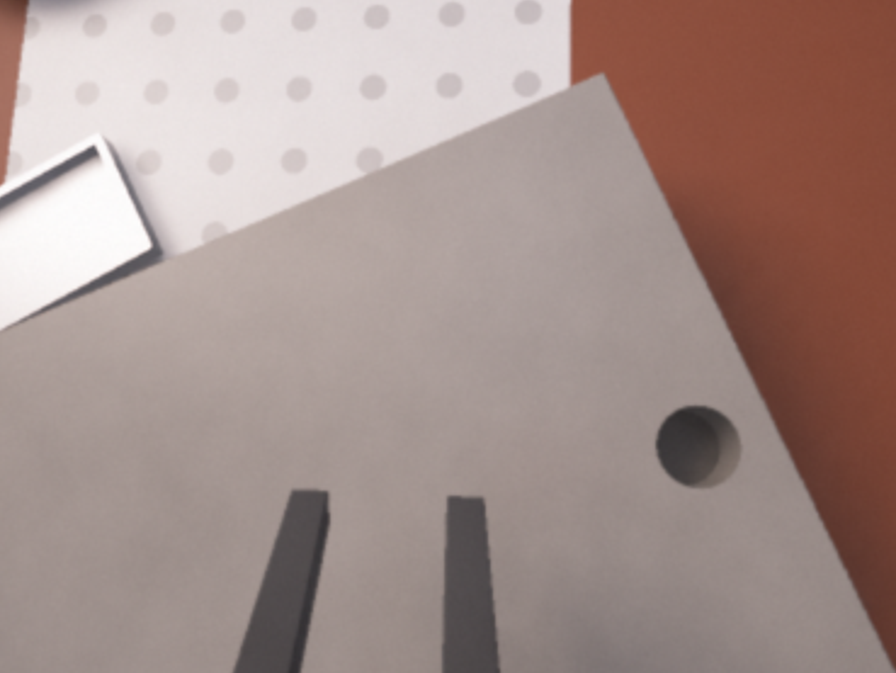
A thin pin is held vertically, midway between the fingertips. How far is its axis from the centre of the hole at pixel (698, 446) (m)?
0.07
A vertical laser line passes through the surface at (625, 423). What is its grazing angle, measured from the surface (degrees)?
90
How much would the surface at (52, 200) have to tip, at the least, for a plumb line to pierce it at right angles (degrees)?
0
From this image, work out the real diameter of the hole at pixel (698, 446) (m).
0.02
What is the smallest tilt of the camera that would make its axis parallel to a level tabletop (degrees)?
80
